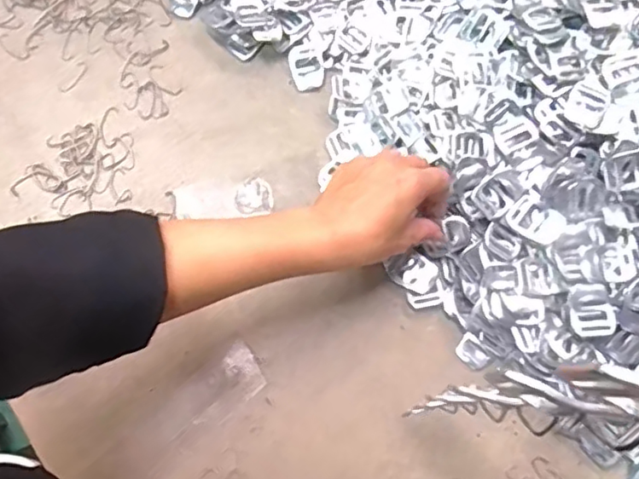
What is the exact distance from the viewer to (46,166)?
0.499 meters

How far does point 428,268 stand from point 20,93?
395 mm

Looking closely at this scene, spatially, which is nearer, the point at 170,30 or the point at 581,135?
the point at 581,135

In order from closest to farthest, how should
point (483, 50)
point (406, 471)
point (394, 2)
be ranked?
point (406, 471) → point (483, 50) → point (394, 2)

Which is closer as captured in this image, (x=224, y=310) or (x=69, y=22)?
(x=224, y=310)

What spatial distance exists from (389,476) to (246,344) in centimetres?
14.7

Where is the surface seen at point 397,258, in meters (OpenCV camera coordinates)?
(0.064, 0.016, 0.483)

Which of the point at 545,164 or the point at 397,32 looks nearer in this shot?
the point at 545,164

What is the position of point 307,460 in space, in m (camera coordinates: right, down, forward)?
(-0.009, 0.168, 0.446)

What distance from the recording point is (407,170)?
15.88 inches

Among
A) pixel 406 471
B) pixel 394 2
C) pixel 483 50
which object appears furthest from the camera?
pixel 394 2

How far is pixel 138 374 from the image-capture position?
45.9cm

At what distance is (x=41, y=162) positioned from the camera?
1.643ft

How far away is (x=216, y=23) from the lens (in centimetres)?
52.8

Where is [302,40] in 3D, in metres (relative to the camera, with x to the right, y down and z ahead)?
(-0.016, -0.180, 0.532)

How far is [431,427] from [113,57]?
1.388 ft

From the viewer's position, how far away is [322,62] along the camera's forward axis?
0.532 metres

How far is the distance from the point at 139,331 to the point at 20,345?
0.068 meters

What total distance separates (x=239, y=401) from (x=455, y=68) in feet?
1.057

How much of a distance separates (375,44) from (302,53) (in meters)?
0.066

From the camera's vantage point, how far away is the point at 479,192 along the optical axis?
1.503ft

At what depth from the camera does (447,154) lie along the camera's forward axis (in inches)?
18.54

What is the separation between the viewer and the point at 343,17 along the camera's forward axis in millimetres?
537
